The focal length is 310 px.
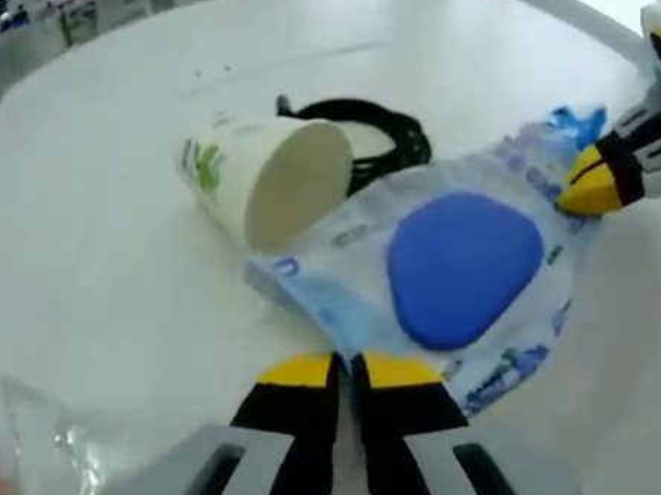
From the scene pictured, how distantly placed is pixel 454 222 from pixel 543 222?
7.3 centimetres

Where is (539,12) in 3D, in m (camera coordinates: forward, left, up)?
(0.965, -1.034, 1.146)

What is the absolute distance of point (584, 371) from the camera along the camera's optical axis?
122 mm

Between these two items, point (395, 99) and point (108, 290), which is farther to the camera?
point (395, 99)

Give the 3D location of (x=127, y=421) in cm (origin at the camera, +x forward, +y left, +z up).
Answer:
(10.9, 9.6, -8.5)

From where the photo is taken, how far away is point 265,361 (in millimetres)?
133

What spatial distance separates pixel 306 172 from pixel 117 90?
34.1 cm

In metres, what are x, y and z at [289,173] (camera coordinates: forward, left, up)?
(0.123, 0.017, 0.030)

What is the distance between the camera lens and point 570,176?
173mm

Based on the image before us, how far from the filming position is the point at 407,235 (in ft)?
0.514

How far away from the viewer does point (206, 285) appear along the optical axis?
0.153 meters

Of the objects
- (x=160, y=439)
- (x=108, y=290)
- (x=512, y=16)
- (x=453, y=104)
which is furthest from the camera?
(x=512, y=16)

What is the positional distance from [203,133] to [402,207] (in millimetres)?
113

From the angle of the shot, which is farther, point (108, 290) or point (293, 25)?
point (293, 25)

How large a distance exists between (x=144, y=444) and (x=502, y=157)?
0.914 ft

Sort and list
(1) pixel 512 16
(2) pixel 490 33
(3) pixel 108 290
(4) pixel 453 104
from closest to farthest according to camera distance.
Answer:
(3) pixel 108 290
(4) pixel 453 104
(2) pixel 490 33
(1) pixel 512 16

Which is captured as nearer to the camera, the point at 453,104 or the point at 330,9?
the point at 453,104

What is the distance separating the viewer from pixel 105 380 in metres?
0.118

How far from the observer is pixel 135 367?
0.125 meters

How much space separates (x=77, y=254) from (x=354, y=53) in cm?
35.5

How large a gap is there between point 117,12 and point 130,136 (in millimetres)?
2760

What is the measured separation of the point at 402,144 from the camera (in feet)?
0.683

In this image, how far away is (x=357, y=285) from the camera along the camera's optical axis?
14.4cm
